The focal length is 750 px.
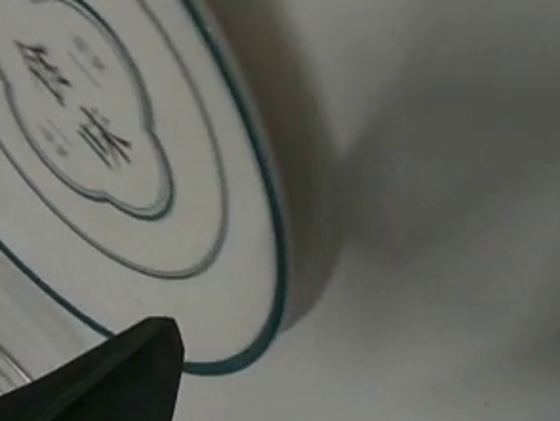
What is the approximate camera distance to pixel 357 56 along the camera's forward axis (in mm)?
148

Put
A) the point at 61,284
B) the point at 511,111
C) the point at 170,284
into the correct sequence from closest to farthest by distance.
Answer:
1. the point at 511,111
2. the point at 170,284
3. the point at 61,284

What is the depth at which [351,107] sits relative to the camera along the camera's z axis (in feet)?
0.51

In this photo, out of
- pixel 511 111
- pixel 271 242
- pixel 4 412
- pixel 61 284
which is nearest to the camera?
pixel 4 412

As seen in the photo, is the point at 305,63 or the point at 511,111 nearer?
the point at 511,111

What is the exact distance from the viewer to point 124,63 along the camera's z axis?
0.675 feet

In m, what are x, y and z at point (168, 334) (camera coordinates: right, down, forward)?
(-0.021, 0.024, 0.150)

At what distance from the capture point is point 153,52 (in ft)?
0.64

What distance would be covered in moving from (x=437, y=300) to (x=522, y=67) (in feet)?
0.21

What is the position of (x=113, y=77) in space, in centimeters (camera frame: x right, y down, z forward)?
(-4.4, -3.6, 21.3)

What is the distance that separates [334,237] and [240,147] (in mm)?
32

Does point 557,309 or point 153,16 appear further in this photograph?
point 153,16

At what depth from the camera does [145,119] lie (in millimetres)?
214

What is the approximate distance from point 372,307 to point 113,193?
0.10 m

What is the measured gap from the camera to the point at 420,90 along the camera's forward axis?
142 mm

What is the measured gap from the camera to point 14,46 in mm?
243

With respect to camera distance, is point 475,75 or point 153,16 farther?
point 153,16

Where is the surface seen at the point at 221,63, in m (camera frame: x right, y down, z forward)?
(-0.012, -0.032, 0.170)

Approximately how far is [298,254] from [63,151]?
0.10m

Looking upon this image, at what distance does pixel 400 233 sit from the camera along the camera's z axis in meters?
0.17

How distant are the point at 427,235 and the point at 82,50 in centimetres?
11.3

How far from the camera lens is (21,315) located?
393mm
